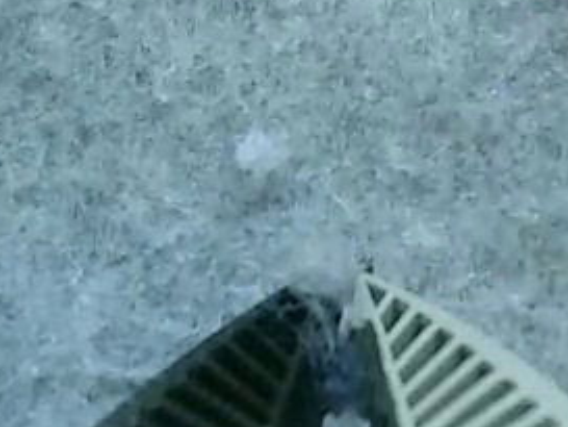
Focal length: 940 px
So how far away from us is pixel [375, 134] in this picture? Use millimeters.
Answer: 152
How far is pixel [363, 146] from where the picture was taken? Use millimeters.
Answer: 152
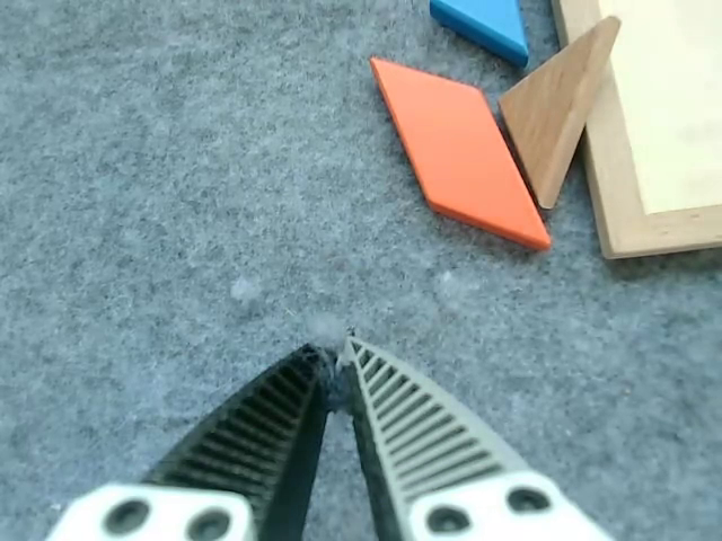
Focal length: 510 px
So how far away from us is the orange parallelogram at [456, 153] in this picture? Use millimeters.
Answer: 143
How far is the wooden triangle at [558, 108] from where the picture was taken? Use millimeters.
Answer: 135
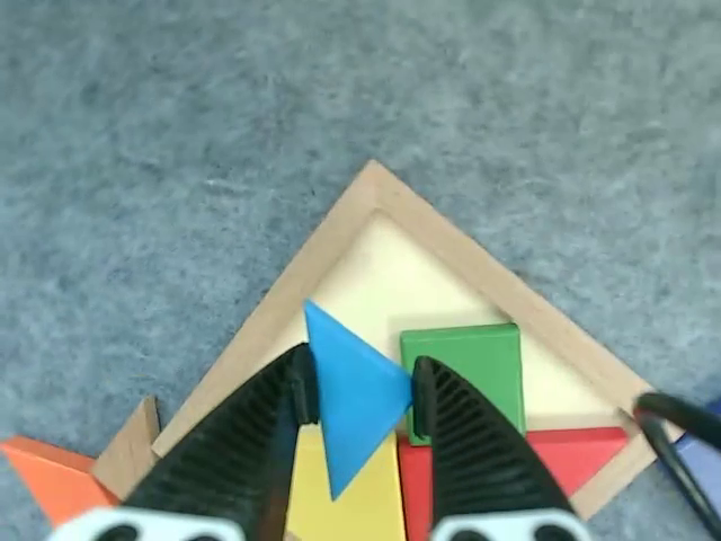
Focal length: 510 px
So how far away from us is the square wooden tray at [339, 231] in this picture? Use millimeters.
Answer: 154
How far is pixel [212, 429] from where the picture was taken? Use millimeters.
Answer: 95
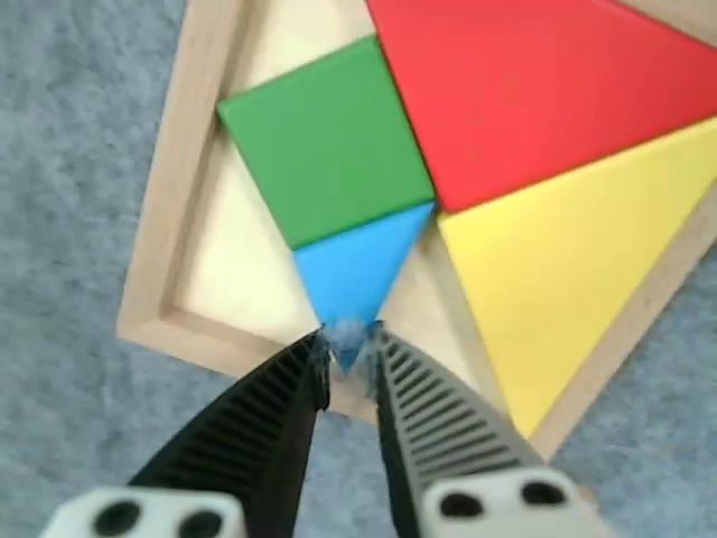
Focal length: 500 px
So how far away from us is the red triangle at [538, 90] in this picture? Use millimeters.
Answer: 98
How far is the green square at [325, 140] from where the picture was taken? Use millimeters.
Answer: 105
